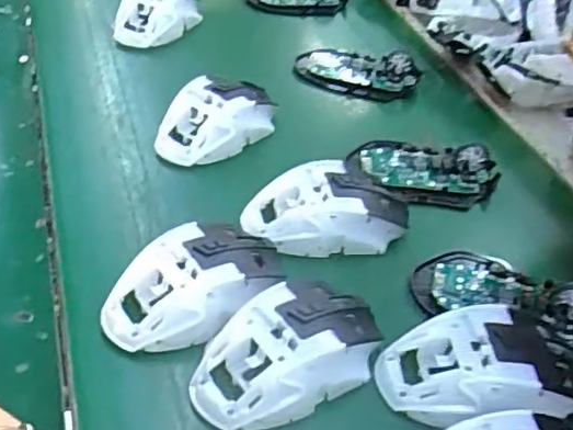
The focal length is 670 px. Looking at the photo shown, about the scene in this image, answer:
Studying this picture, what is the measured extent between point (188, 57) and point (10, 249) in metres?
0.279

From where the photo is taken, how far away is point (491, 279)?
44.4cm

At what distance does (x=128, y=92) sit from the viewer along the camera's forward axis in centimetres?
57.7

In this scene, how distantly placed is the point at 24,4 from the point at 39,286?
0.386 meters

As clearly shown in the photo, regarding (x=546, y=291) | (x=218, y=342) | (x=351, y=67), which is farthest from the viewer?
(x=351, y=67)

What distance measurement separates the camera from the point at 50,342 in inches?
14.83

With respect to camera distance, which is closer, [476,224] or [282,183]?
[282,183]

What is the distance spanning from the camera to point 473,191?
0.520 meters

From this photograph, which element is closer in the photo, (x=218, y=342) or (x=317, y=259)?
(x=218, y=342)

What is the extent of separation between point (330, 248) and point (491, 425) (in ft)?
0.525

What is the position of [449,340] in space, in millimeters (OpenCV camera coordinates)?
(90, 70, 375)

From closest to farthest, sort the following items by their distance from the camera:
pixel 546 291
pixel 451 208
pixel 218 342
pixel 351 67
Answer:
pixel 218 342 → pixel 546 291 → pixel 451 208 → pixel 351 67

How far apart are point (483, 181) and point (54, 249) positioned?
32.5 cm

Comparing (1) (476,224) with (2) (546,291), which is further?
(1) (476,224)

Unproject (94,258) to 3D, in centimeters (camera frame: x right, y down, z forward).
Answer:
(-12.9, 2.9, 44.5)

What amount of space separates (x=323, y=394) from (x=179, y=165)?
223 mm

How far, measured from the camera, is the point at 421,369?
1.245 feet

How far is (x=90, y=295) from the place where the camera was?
42.2 centimetres

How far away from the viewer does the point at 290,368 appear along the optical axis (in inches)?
13.69

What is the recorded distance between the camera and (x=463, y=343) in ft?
1.219

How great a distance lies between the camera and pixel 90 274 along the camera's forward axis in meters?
0.436

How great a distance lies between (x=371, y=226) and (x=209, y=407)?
0.170 meters

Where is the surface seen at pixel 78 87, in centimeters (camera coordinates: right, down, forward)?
(-18.5, -11.4, 58.7)
